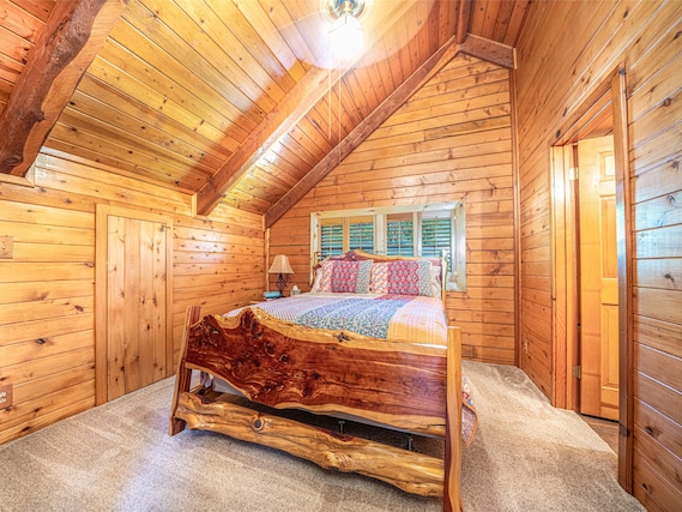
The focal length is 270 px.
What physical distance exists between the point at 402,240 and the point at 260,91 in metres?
2.18

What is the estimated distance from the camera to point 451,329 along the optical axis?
1134 mm

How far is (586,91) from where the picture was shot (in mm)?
1624

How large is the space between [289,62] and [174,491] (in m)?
2.89

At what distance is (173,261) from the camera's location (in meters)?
2.59

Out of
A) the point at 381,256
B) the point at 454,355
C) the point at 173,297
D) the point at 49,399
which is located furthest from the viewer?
the point at 381,256

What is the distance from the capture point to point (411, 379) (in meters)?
1.19

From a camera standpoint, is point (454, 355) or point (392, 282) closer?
point (454, 355)

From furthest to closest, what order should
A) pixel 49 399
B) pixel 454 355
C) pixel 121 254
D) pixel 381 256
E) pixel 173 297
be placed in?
pixel 381 256 > pixel 173 297 > pixel 121 254 > pixel 49 399 > pixel 454 355

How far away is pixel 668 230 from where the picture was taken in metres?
1.10

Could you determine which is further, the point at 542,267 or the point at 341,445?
the point at 542,267

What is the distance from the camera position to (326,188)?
12.2ft

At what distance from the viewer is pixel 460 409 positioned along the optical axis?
3.69 feet

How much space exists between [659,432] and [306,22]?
3.00 meters

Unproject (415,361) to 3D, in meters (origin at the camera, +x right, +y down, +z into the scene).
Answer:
(0.32, 0.46, 1.19)

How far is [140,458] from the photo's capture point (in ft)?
4.64

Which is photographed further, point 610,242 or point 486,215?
point 486,215

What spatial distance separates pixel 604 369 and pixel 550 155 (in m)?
1.53

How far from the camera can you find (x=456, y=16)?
2722mm

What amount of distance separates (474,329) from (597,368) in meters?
1.17

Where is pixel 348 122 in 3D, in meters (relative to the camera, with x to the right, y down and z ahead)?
(0.07, -1.63, 3.33)

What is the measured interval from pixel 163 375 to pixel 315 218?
248 cm

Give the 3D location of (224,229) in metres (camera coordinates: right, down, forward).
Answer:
(-1.44, -0.32, 3.26)
